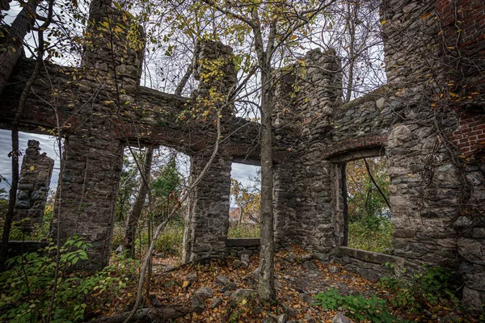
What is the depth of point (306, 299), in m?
3.585
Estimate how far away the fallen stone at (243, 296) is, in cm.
331.9
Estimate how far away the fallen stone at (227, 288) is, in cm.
370.5
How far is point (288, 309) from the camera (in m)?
3.105
